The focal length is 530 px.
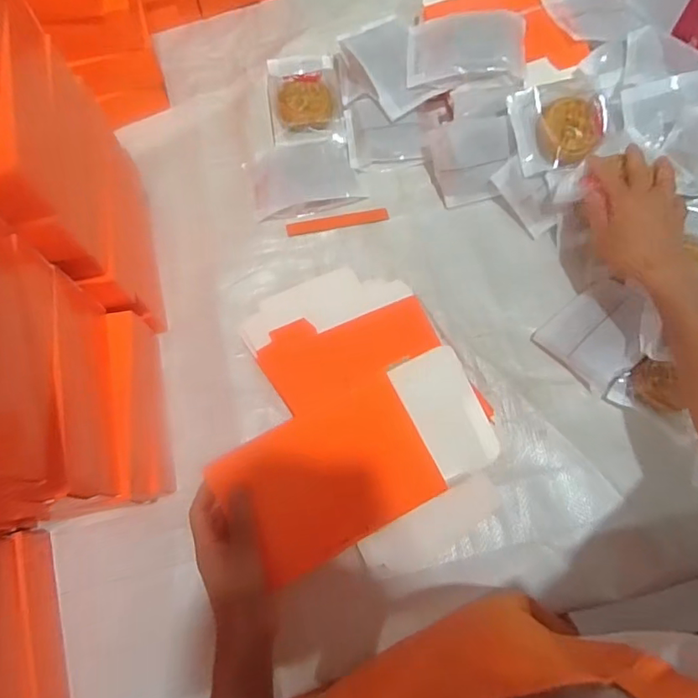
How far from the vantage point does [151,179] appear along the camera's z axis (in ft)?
2.127

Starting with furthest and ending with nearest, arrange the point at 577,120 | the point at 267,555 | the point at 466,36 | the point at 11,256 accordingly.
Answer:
1. the point at 466,36
2. the point at 577,120
3. the point at 267,555
4. the point at 11,256

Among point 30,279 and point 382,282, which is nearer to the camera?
point 30,279

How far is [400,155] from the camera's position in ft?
2.079

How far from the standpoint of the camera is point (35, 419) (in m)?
0.310

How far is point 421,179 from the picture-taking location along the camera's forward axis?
2.080 feet

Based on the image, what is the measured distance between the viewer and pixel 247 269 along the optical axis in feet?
1.951

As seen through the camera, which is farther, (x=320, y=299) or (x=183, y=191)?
(x=183, y=191)

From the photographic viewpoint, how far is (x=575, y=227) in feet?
1.923

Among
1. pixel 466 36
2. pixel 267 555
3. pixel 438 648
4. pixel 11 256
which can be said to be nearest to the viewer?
pixel 438 648

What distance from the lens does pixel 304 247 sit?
60.7cm

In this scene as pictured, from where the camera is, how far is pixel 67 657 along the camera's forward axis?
18.90 inches

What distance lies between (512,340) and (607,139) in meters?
0.257

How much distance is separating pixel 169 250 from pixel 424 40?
397 millimetres

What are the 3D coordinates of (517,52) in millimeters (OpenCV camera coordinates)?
(198, -349, 622)

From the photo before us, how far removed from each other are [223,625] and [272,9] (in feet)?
2.516

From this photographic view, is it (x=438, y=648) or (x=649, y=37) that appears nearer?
(x=438, y=648)

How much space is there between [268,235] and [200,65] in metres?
0.292

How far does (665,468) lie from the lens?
50.8 centimetres

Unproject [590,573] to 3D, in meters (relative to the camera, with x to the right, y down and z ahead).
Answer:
(0.225, 0.210, 0.493)

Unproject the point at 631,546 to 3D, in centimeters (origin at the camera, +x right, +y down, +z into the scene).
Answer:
(26.6, 18.6, 49.7)

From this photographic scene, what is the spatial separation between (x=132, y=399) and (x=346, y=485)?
209mm

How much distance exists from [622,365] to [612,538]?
6.53 inches
